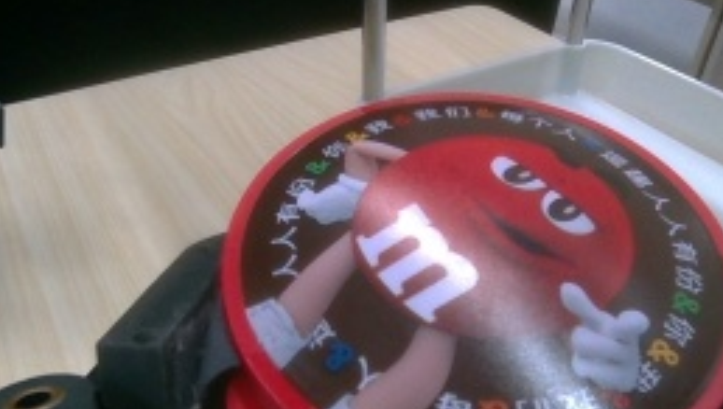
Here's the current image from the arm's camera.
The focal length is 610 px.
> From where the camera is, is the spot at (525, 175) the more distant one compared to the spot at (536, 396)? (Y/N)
Y
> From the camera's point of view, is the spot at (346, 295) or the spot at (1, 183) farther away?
It would be the spot at (1, 183).
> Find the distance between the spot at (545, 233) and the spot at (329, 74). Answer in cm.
Estimated: 47 centimetres.
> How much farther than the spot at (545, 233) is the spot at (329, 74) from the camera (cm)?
by 45 centimetres
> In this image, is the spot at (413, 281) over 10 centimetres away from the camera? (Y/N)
N
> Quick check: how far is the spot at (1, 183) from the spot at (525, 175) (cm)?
Looks like 41 centimetres.
